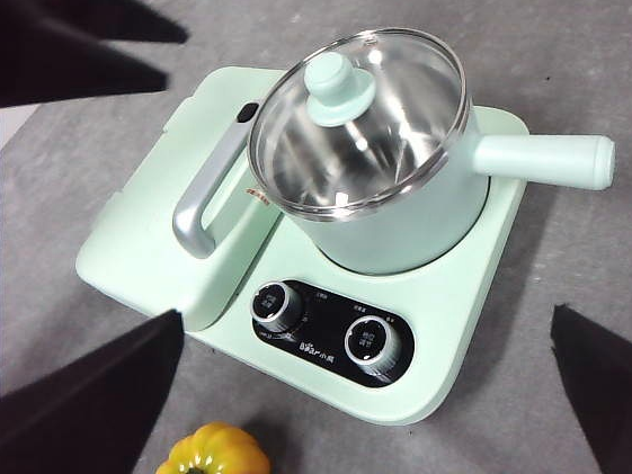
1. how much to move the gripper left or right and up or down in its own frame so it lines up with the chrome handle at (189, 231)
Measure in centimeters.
left 13.5 cm / down 8.8 cm
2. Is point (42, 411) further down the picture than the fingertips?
yes
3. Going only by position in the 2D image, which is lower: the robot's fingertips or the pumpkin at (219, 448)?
the pumpkin at (219, 448)
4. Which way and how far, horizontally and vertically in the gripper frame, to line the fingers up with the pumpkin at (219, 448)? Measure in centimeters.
left 10.3 cm / down 21.6 cm
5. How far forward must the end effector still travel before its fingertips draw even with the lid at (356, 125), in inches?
8.7 in
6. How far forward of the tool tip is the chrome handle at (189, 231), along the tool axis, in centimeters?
24.7 cm
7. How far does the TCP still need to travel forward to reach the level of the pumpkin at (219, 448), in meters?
0.164 m
